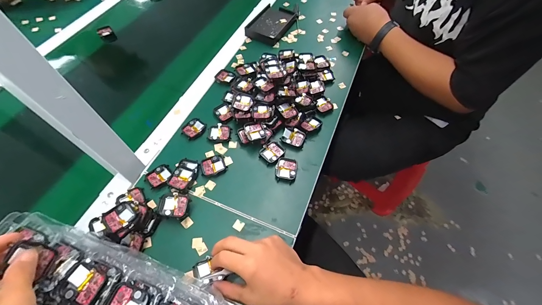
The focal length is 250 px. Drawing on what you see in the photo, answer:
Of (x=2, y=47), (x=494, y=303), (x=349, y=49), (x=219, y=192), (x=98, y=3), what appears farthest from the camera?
(x=494, y=303)

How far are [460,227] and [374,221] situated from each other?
1.291 ft

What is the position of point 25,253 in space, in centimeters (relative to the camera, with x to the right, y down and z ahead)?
(-25.8, 10.6, 26.1)

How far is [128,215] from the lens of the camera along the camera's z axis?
37.8 cm

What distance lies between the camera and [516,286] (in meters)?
1.051

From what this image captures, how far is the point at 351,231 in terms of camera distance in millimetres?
1141

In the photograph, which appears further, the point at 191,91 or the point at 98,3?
the point at 98,3

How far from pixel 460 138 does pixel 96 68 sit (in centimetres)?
142.5

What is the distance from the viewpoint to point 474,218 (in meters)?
1.172

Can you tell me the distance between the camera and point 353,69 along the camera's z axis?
621mm

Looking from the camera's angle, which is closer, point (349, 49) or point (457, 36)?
point (457, 36)

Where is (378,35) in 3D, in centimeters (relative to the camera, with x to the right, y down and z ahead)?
(25.2, -27.5, 58.0)

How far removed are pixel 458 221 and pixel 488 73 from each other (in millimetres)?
942

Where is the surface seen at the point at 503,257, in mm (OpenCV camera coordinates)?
(1055, 475, 1126)

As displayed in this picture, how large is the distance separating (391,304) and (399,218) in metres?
0.963

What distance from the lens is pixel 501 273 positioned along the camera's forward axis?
1086 mm

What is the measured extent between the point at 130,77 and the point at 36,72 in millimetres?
1096

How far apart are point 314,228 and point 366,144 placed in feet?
0.917

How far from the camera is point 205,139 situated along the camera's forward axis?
19.38 inches

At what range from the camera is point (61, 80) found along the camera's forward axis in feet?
0.924

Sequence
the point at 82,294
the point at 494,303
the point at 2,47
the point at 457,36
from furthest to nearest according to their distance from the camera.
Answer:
the point at 494,303 > the point at 457,36 > the point at 82,294 > the point at 2,47

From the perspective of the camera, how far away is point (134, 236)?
15.14 inches
